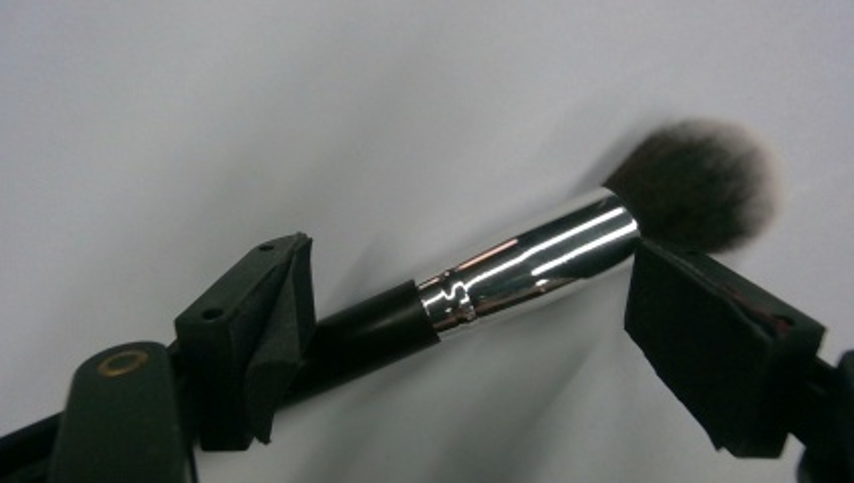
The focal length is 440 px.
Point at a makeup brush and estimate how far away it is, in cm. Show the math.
Location: (685, 196)
Opposite edges: (356, 304), (770, 163)
Apparent span = √((770 − 356)² + (304 − 163)²) = 437 px
Real span ≈ 11.4 cm
Distance = focal length × real span ÷ apparent span = 440 × 11.4 ÷ 437 = 11.5 cm
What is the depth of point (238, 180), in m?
0.118
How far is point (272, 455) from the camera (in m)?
0.111
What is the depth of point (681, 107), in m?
0.117
